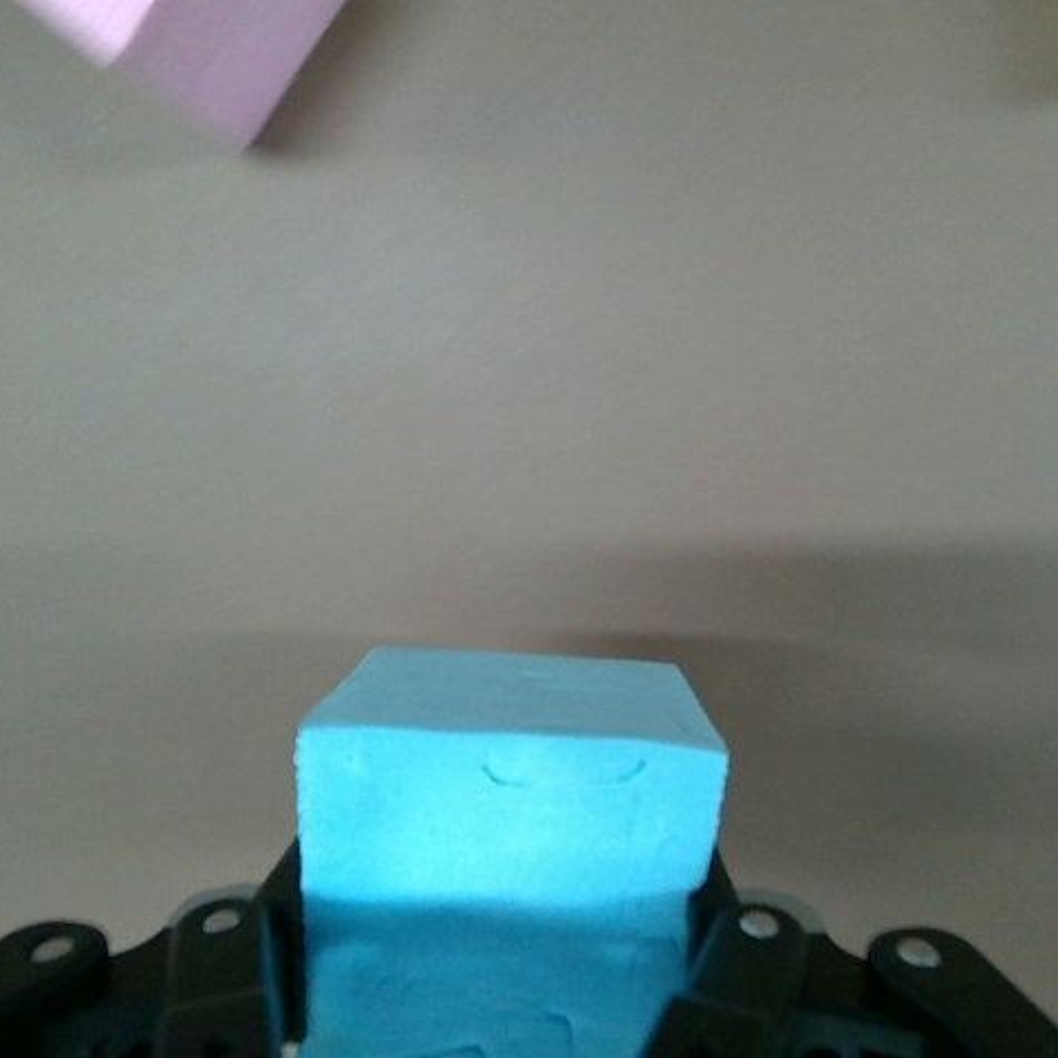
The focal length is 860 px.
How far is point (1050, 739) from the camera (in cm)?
25.8
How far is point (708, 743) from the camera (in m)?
0.12
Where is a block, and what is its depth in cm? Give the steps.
Location: (510, 810)
Edges: (303, 853), (710, 853)
Size in the image = 710 - 303 = 407 px
True size ≈ 5.8 cm
Depth = focal length × true size / size in the image = 860 × 5.8 / 407 = 12.3 cm
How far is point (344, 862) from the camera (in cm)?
12.0
